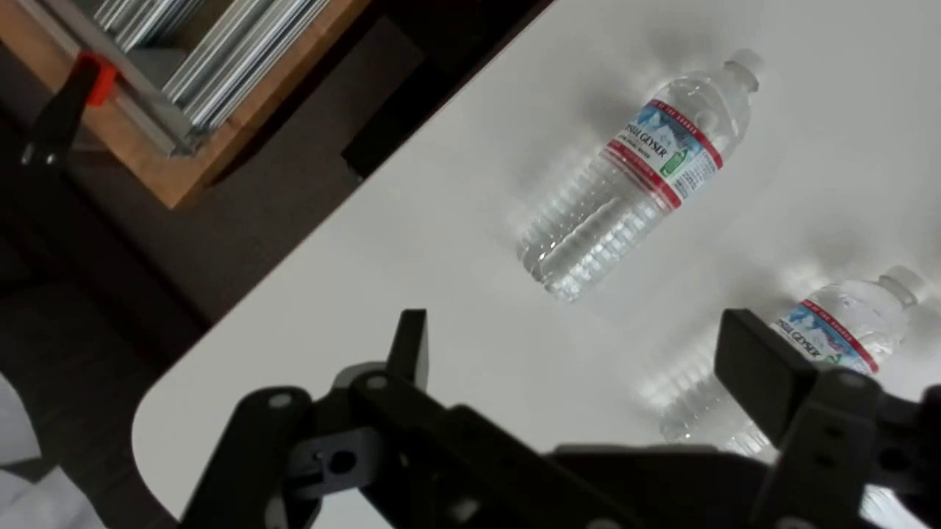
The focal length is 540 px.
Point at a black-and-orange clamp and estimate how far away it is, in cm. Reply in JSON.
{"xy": [83, 92], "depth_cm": 42.9}
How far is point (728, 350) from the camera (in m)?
0.154
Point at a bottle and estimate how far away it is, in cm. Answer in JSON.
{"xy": [664, 155], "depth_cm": 33.9}
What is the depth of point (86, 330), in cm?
101.8
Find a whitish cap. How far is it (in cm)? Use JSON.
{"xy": [900, 274], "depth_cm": 39.2}
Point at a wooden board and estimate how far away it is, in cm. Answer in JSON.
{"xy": [174, 178], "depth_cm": 50.1}
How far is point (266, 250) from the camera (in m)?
1.272
